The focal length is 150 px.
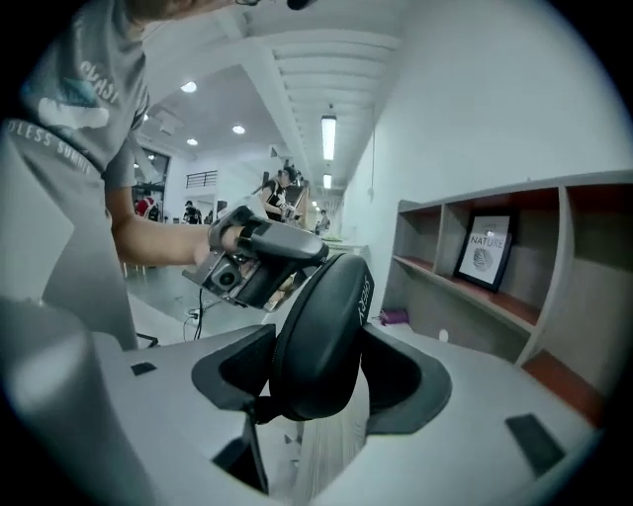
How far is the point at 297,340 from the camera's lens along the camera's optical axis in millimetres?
84

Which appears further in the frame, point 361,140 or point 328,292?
point 361,140

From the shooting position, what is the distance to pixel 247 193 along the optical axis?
3.554m

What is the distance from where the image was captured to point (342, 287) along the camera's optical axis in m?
0.101

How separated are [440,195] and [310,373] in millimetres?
738

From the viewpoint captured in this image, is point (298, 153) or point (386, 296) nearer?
point (386, 296)

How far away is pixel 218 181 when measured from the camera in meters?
2.539

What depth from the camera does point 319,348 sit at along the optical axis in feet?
0.267

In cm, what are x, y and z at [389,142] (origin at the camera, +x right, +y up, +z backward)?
(60.8, 94.9, -104.0)

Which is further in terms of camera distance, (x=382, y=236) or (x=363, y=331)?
(x=382, y=236)

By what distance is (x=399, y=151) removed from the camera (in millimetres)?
878

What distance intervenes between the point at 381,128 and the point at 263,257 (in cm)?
180.3

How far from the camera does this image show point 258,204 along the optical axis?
20.8 cm

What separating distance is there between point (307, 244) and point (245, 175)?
423.9 centimetres

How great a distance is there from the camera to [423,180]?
0.622m

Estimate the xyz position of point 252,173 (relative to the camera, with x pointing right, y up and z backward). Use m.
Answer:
(-1.823, 2.235, -3.694)

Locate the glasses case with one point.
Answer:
[321, 317]

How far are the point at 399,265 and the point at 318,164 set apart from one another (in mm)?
3642
